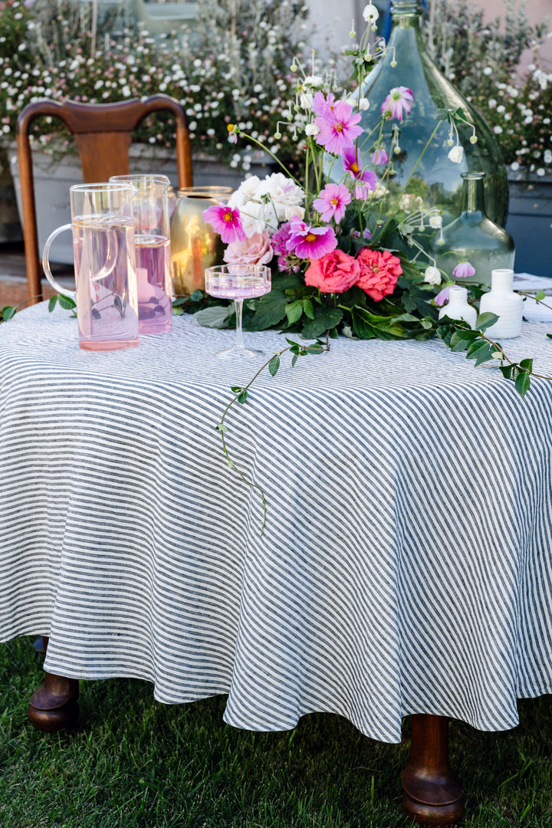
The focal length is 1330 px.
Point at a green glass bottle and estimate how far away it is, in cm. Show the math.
Pixel: (473, 236)
Edge pixels: (468, 172), (478, 280)
Size in pixels = √((478 − 468)² + (280 − 172)²) = 108 px
True size ≈ 19.4 cm
Depth = focal length × true size ÷ size in pixels = 1330 × 19.4 ÷ 108 = 238.9 cm
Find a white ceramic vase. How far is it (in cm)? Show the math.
Pixel: (502, 306)
Edge pixels: (500, 269), (506, 339)
Size in pixels = √((506 − 500)² + (339 − 269)²) = 70 px
True size ≈ 11.5 cm
Depth = focal length × true size ÷ size in pixels = 1330 × 11.5 ÷ 70 = 218.5 cm
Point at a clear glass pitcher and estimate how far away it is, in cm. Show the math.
Pixel: (102, 265)
Edge pixels: (96, 184), (106, 349)
Size in pixels = √((106 − 96)² + (349 − 184)²) = 165 px
True size ≈ 27.1 cm
Depth = focal length × true size ÷ size in pixels = 1330 × 27.1 ÷ 165 = 218.4 cm
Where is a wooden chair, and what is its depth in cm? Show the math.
Pixel: (93, 152)
Edge pixels: (22, 212), (162, 94)
Size in pixels = √((162 − 22)² + (212 − 94)²) = 183 px
True size ≈ 45.5 cm
Depth = focal length × true size ÷ size in pixels = 1330 × 45.5 ÷ 183 = 330.7 cm
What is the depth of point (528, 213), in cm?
419.6
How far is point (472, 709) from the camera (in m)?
1.99
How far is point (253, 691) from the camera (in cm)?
195.8
